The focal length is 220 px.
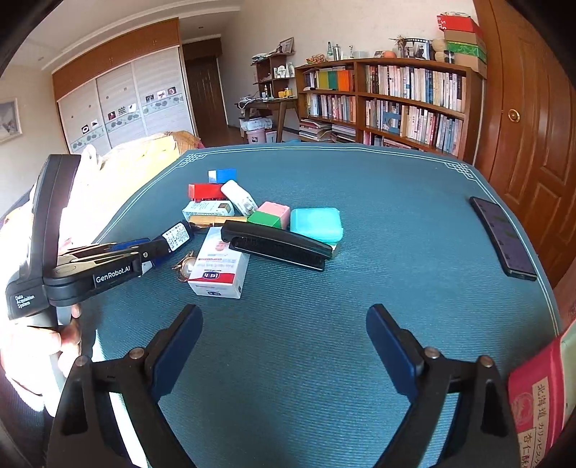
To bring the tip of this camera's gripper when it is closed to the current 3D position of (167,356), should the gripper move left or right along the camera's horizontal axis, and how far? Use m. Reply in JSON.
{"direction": "left", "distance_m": 0.046}

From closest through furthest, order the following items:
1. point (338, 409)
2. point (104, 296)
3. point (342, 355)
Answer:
point (338, 409) → point (342, 355) → point (104, 296)

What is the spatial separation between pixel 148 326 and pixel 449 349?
0.273 metres

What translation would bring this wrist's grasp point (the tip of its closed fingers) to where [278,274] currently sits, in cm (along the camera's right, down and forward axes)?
(-0.6, -0.9, 8.4)

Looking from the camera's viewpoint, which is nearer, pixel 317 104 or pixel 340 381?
pixel 340 381

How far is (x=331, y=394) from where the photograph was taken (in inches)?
5.02

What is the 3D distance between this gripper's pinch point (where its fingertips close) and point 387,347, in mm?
65

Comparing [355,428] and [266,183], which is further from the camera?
[266,183]

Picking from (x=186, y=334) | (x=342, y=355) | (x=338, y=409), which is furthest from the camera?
(x=342, y=355)

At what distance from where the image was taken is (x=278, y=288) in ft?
0.659

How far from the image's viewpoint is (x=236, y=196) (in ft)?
0.864

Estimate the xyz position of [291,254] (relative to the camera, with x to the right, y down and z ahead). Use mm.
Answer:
(7, 7, 203)

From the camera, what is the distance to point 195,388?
13.6 cm

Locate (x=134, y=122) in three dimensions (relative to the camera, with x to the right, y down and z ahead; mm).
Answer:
(-2388, -1980, 2525)

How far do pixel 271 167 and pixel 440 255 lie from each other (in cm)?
32.1

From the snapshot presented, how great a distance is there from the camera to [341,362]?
0.472 feet

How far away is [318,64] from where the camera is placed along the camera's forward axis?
4.496ft

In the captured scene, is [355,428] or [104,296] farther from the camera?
[104,296]

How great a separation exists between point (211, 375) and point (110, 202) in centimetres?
126.0

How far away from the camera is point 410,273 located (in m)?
0.192

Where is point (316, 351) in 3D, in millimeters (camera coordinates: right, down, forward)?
(25, 80, 153)

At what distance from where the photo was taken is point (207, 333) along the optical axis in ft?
0.566

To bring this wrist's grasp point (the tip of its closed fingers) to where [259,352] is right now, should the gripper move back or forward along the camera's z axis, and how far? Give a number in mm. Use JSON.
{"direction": "forward", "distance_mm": 28}

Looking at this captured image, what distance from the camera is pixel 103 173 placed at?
946 mm

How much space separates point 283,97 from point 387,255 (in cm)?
252.6

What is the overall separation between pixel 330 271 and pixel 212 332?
0.400 feet

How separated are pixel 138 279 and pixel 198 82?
530.6 centimetres
